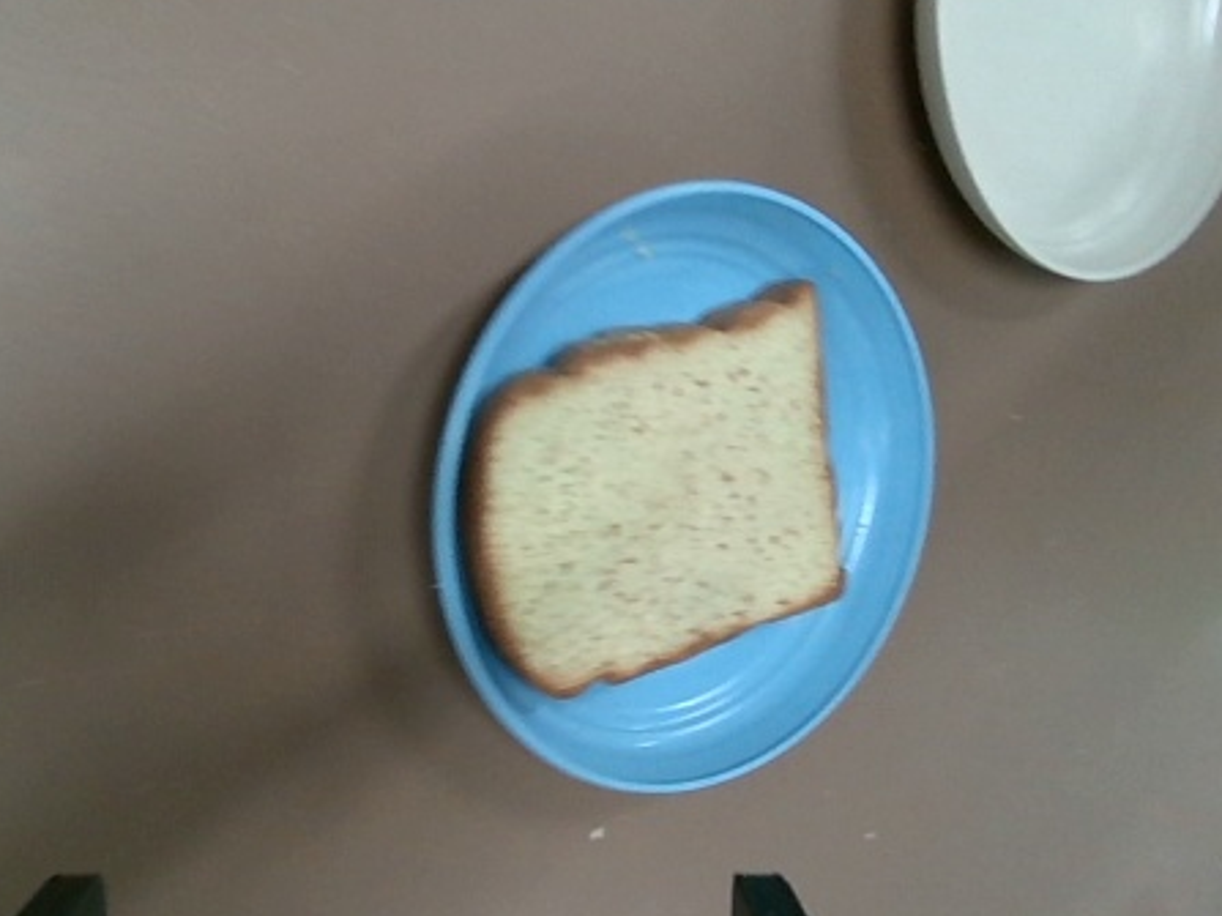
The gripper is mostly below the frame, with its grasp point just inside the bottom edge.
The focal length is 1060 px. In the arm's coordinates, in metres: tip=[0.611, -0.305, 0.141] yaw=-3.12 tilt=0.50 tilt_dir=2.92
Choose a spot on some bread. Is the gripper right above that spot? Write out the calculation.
Bread: pixel (649, 485)
Going straight down, the gripper lands at: (196, 622)
Error right in the image ≈ 0.137 m
Error up in the image ≈ 0.029 m
Image right, in the arm's axes = (cos(yaw), sin(yaw)) = (cos(-3.12), sin(-3.12)) = (-1.000, -0.022)
Image up, in the arm's axes = (-sin(yaw), cos(yaw)) = (0.022, -1.000)
Move = error right × image right + error up × image up = 0.137 × (-1.000, -0.022) + 0.029 × (0.022, -1.000) = (-0.136, -0.032) m
Goal = tip + move = (0.611, -0.305) + (-0.136, -0.032) = (0.475, -0.337) m
Distance to move = √((-0.136)² + (-0.032)²) = 0.140 m
Lined up (within 0.02 m)? 0.140 ≥ 0.02, so no
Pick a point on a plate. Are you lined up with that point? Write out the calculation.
Plate: pixel (690, 250)
Going straight down, the gripper lands at: (196, 622)
Error right in the image ≈ 0.165 m
Error up in the image ≈ 0.101 m
Image right, in the arm's axes = (cos(yaw), sin(yaw)) = (cos(-3.12), sin(-3.12)) = (-1.000, -0.022)
Image up, in the arm's axes = (-sin(yaw), cos(yaw)) = (0.022, -1.000)
Move = error right × image right + error up × image up = 0.165 × (-1.000, -0.022) + 0.101 × (0.022, -1.000) = (-0.163, -0.105) m
Goal = tip + move = (0.611, -0.305) + (-0.163, -0.105) = (0.448, -0.410) m
Distance to move = √((-0.163)² + (-0.105)²) = 0.194 m
Lined up (within 0.02 m)? 0.194 ≥ 0.02, so no
